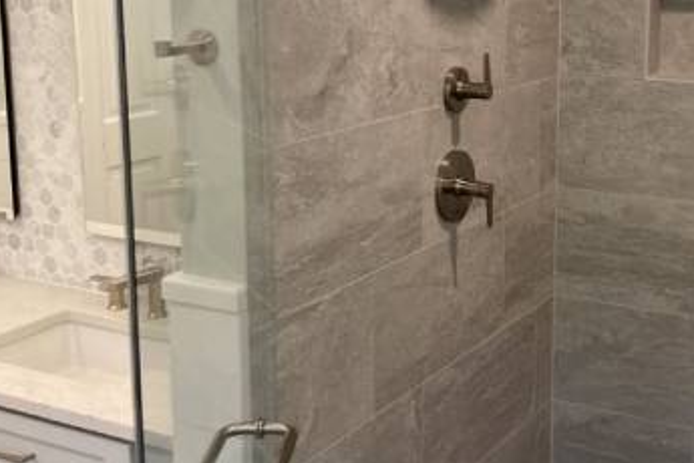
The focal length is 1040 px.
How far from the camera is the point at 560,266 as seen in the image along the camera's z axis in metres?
2.66

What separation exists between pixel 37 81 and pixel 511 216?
1.10 metres

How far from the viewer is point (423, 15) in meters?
1.97

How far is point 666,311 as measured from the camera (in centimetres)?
253

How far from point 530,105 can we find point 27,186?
3.79ft

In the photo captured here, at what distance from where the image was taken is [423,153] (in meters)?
2.04

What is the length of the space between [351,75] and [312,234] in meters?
0.28

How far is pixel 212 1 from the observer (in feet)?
4.37

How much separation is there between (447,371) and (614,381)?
0.63 metres

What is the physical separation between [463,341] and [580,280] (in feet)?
1.67

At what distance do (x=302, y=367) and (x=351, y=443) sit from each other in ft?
0.80

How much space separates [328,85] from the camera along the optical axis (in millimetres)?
1745

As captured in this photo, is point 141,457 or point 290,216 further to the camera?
point 290,216

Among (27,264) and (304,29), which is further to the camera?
(27,264)

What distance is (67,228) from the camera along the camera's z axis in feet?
7.81

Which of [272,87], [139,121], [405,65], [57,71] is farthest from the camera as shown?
[57,71]

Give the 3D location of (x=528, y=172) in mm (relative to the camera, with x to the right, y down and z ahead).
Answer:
(434, -141, 2474)

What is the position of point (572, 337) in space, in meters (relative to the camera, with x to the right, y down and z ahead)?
(0.58, 0.27, 2.68)

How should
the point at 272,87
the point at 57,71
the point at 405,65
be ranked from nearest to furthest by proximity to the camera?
the point at 272,87 < the point at 405,65 < the point at 57,71

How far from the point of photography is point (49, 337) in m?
2.21

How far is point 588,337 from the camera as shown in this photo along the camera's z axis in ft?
8.71

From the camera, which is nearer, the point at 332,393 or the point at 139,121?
the point at 139,121

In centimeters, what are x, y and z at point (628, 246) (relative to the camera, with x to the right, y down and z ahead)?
(70, 4, 255)
